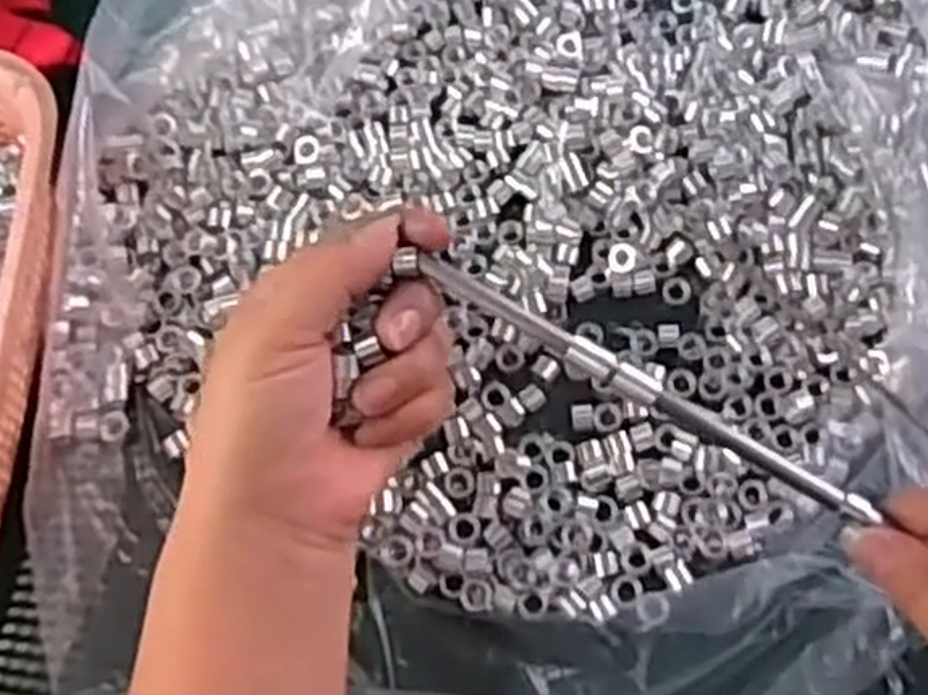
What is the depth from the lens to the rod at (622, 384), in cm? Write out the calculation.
Opposite edges: (403, 251), (875, 524)
Real span across the view ≈ 19.5 cm
Span in pixels = √((875 − 403)² + (524 − 251)²) = 545 px
Focal length ≈ 1140 px
Distance from the camera = focal length × real span / span in pixels = 1140 × 19.5 / 545 = 40.8 cm
